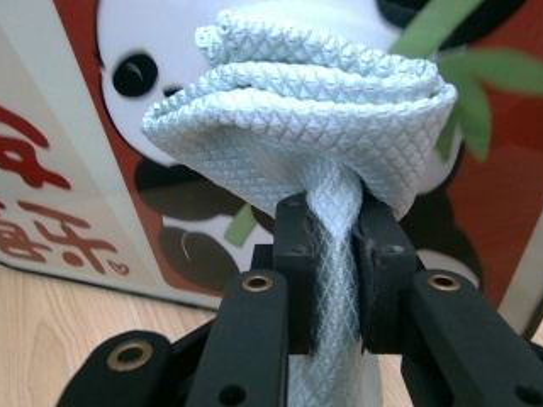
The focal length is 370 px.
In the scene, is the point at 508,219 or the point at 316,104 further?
the point at 508,219

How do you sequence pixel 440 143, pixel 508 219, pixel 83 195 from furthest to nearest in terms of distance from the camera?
pixel 83 195 → pixel 508 219 → pixel 440 143

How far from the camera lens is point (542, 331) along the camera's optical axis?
14.8 cm

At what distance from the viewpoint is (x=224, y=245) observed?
0.146m

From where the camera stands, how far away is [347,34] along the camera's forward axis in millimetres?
71

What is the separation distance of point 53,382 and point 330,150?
205mm

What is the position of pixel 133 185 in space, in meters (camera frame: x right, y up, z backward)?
(-0.051, 0.007, -0.140)

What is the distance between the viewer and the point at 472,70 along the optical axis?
0.258 feet

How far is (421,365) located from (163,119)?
76 millimetres

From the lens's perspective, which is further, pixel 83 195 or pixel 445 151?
pixel 83 195

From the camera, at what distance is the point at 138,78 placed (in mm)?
90

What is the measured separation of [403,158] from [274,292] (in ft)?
0.133

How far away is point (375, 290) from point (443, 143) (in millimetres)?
34

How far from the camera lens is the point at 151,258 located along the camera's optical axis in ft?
0.565

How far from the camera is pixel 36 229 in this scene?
196 millimetres

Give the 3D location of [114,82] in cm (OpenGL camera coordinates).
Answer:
(-4.4, 3.5, -10.8)

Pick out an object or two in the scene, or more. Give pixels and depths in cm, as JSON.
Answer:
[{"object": "cloth", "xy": [304, 109], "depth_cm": 7.6}]

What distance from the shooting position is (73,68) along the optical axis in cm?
11.1
